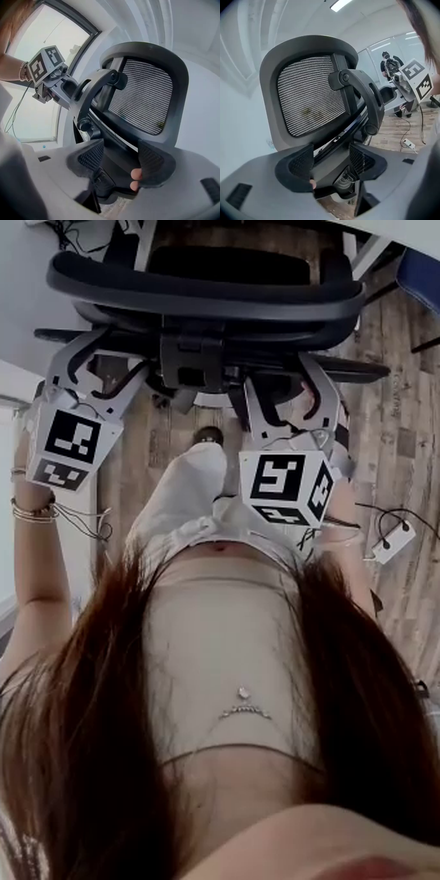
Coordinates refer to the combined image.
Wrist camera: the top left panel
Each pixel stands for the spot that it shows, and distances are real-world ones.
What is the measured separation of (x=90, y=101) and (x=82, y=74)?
0.534m

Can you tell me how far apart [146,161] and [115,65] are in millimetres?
170

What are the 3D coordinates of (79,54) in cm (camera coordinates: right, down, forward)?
(-38.5, -64.6, 61.4)

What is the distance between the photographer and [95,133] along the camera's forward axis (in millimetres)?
103

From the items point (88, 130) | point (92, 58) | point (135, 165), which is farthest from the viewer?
point (92, 58)

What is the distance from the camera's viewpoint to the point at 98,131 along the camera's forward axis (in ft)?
0.342

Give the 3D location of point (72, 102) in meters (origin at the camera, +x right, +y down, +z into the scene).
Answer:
(-0.078, -0.015, 0.128)

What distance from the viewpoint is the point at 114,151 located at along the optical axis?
0.312ft

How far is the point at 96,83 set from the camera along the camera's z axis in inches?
3.83

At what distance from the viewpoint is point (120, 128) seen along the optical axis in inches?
4.01

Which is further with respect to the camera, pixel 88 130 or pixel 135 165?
pixel 88 130

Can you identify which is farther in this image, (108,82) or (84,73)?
(84,73)

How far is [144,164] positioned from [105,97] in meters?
0.120

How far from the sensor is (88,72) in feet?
1.663

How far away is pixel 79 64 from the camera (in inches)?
24.05

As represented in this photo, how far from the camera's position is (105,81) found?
10.1cm

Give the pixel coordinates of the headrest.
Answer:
(141, 94)
